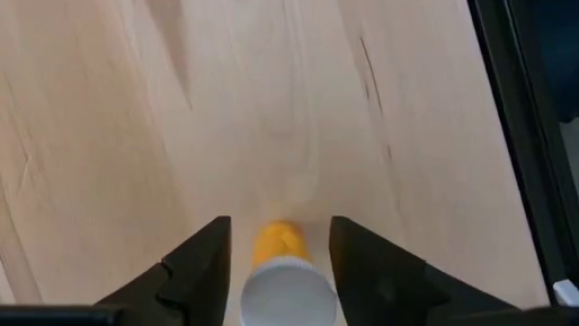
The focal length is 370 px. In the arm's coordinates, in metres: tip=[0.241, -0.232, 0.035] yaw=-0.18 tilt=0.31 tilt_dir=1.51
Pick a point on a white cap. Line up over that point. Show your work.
White cap: pixel (286, 302)
Where the gripper would land: (281, 207)
Error right in the picture ≈ -0.001 m
Error up in the picture ≈ -0.015 m
Picture right, in the arm's axes = (cos(yaw), sin(yaw)) = (cos(-0.18), sin(-0.18)) = (0.984, -0.179)
Picture up, in the arm's axes = (-sin(yaw), cos(yaw)) = (0.179, 0.984)
Move = error right × picture right + error up × picture up = -0.001 × (0.984, -0.179) + (-0.015) × (0.179, 0.984) = (-0.004, -0.015) m
Goal = tip + move = (0.241, -0.232) + (-0.004, -0.015) = (0.237, -0.247) m
Distance to move = √((-0.004)² + (-0.015)²) = 0.016 m
Lined up to begin with (within 0.02 m)? 0.016 < 0.02, so yes
